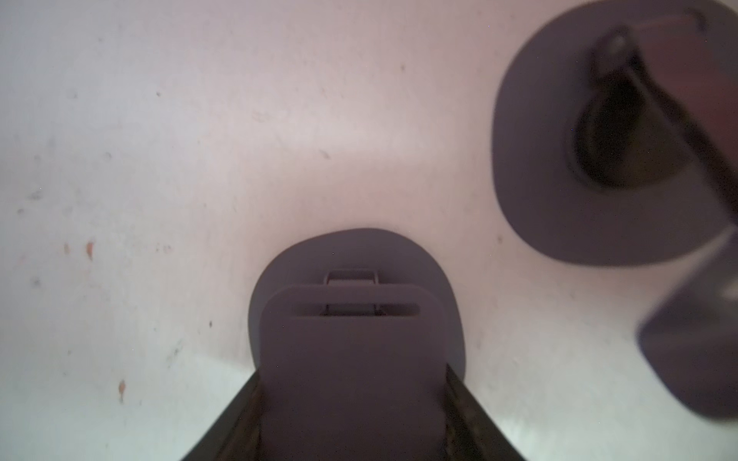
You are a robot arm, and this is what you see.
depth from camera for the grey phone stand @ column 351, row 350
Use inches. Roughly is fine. approx. 3 inches
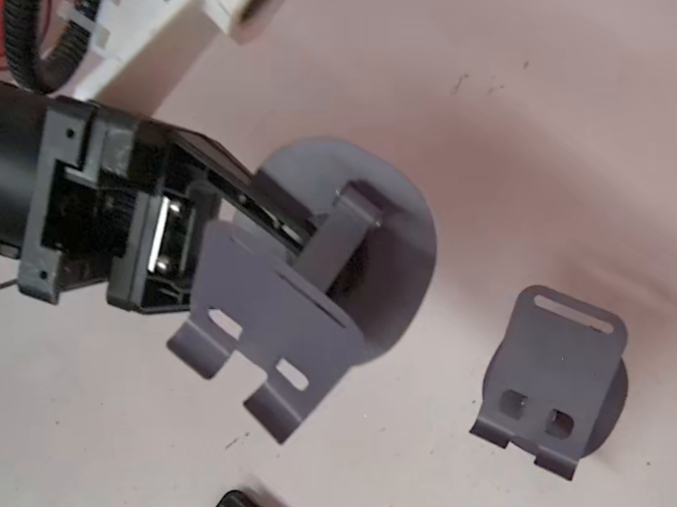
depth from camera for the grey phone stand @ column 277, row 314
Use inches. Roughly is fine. approx. 9 inches
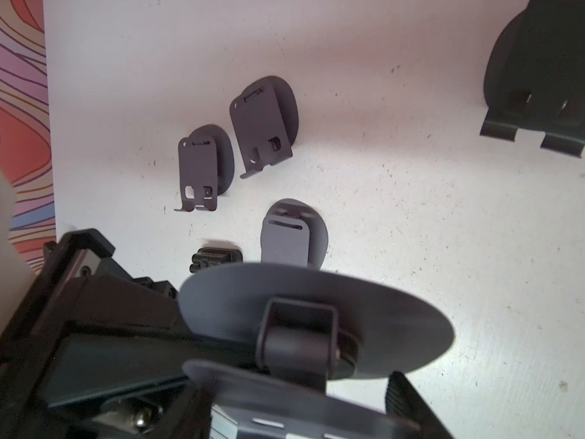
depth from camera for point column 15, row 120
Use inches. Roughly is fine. approx. 23 inches
